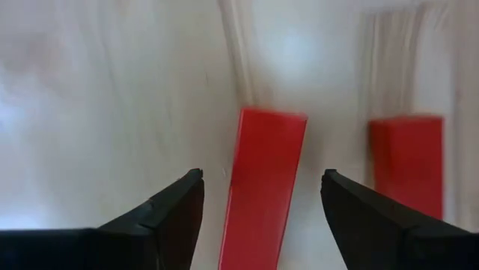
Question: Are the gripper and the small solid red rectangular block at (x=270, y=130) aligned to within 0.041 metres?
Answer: yes

